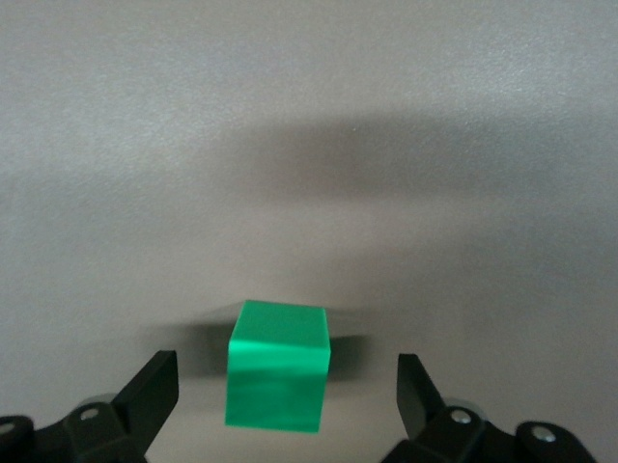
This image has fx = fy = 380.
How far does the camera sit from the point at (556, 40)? 13.6 centimeters
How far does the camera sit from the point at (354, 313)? 16.0 centimeters
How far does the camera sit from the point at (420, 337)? 16.2 centimeters
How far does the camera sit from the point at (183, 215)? 15.0 centimeters
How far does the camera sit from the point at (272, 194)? 14.8 centimeters
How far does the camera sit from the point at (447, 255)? 15.4 centimeters
